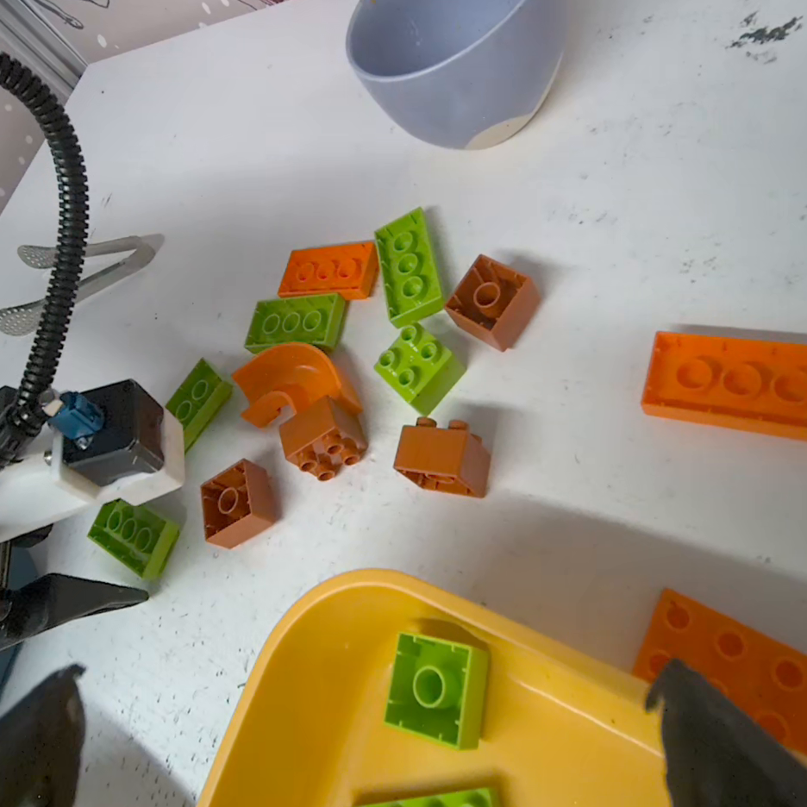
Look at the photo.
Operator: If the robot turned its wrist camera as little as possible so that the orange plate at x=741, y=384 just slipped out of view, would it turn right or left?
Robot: left
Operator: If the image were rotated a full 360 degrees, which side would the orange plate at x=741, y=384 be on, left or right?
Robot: right
